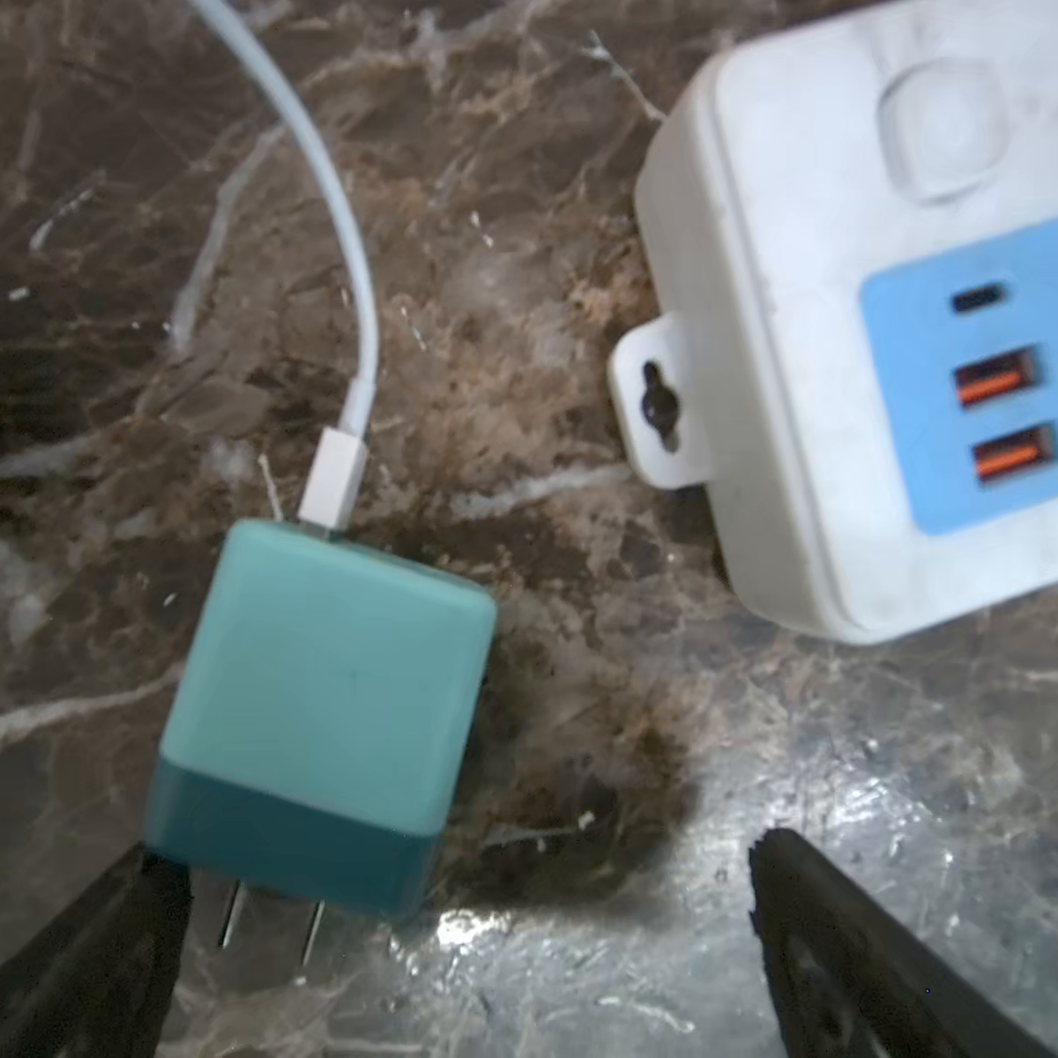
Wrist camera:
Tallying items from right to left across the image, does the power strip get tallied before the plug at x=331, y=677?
yes
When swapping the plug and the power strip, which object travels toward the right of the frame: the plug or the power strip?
the plug
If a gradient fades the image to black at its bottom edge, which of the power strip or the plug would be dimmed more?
the plug
